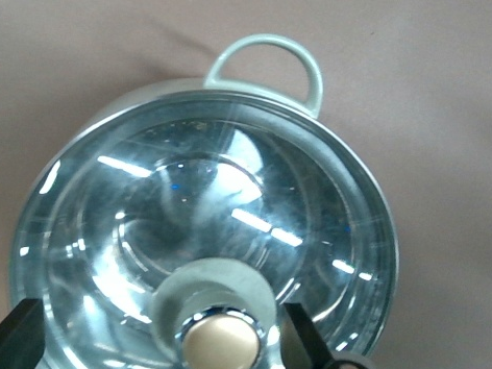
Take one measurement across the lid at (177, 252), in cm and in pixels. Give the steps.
Actual size ~ 23.0 cm
Edges: (11, 254), (395, 250)
Apparent size = sqrt((395 - 11)**2 + (254 - 250)**2) = 384 px
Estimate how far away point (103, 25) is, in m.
0.336
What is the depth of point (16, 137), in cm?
35.0
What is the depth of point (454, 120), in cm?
37.7
